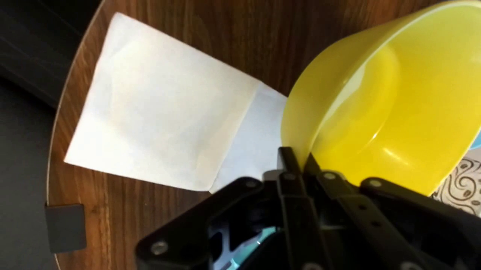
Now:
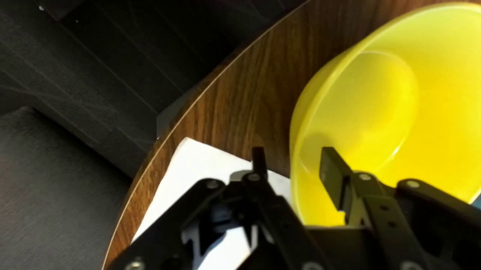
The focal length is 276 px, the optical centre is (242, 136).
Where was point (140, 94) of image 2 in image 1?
hidden
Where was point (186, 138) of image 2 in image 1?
[119, 15]
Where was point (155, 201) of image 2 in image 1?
[94, 88]
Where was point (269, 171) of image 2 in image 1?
[214, 60]
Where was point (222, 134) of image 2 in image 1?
[159, 13]
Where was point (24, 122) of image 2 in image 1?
out of view
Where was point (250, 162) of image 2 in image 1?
[193, 49]
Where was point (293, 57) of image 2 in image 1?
out of view
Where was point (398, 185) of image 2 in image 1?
on the gripper
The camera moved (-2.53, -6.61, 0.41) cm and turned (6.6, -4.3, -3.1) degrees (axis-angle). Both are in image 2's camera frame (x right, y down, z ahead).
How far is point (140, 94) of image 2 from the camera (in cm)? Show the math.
Match in image 1: hidden, so can't triangulate
Depth ~ 114.8 cm
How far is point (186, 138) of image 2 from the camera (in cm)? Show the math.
Match in image 1: (119, 15)
Lens distortion: small
With the camera's turn undone = (119, 15) rotated by (-6.6, 4.3, 3.1) degrees = (153, 49)
Parallax in y = 49 - 138 = -89 px
Pixels from centre = 49 - 136 = -87 px
Depth = (focal length * move down - pixels from centre * move ahead) / parallax = (276 * (-6.61) - (-87) * 0.41) / (-89) = (-1824.36 - (-35.67)) / (-89) = -1788.69 / (-89) = 20.1 cm
